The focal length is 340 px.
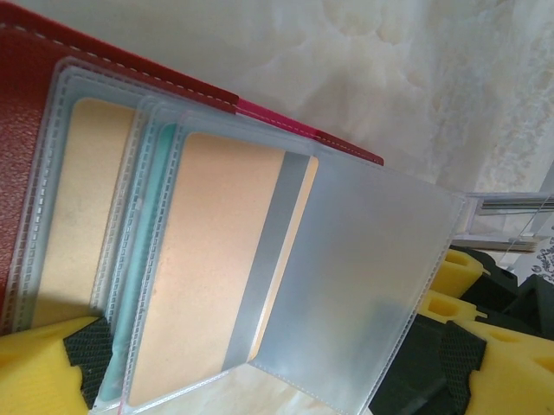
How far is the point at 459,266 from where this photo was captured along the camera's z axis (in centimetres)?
15.5

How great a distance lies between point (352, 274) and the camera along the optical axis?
0.123 metres

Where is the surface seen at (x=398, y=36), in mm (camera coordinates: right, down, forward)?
(56, -76, 148)

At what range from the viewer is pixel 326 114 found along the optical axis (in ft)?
0.444

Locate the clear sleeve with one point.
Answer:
(363, 277)

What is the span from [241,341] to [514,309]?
11.8cm

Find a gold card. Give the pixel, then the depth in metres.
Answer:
[208,268], 0.106 metres

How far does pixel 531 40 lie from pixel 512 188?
21.1cm

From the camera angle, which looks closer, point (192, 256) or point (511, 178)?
point (192, 256)

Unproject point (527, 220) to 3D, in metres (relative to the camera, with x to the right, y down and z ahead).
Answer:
(0.163, 0.006, 0.214)

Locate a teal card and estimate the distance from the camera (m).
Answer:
(138, 285), 0.090 m

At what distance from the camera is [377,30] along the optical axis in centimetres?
13.8

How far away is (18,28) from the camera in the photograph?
61 mm

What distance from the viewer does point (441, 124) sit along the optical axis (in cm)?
21.1

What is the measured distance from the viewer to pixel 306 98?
125mm

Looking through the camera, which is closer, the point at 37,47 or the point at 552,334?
the point at 37,47

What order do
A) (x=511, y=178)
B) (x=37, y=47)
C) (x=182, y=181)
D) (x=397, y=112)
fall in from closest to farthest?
(x=37, y=47), (x=182, y=181), (x=397, y=112), (x=511, y=178)

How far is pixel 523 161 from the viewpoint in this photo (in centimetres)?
40.9

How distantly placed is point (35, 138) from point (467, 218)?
0.818ft

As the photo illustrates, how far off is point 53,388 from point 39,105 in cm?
5.9
